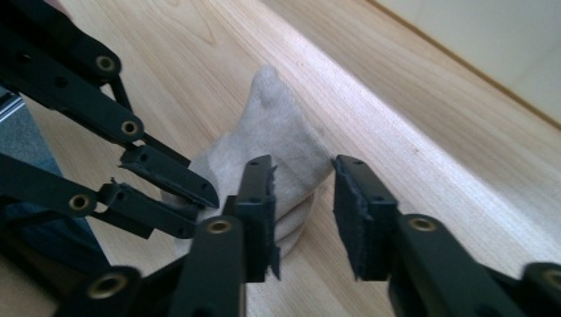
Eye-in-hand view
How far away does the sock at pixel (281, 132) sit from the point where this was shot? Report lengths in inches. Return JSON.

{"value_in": 3.7}

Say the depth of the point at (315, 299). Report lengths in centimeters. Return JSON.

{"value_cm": 13.1}

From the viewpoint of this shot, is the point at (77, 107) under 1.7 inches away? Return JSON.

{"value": false}

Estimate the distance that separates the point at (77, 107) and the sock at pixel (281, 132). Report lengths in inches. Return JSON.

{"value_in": 2.6}

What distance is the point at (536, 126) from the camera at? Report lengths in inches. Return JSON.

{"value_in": 5.5}

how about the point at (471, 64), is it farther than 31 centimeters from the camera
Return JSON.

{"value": false}

